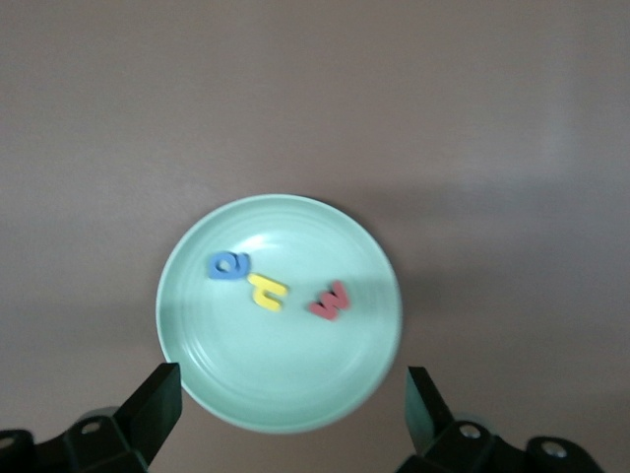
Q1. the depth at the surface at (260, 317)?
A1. approx. 13.1in

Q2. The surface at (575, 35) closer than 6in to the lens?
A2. no

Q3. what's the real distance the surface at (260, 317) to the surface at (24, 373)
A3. approx. 8.6in

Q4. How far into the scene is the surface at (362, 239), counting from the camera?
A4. approx. 12.3in

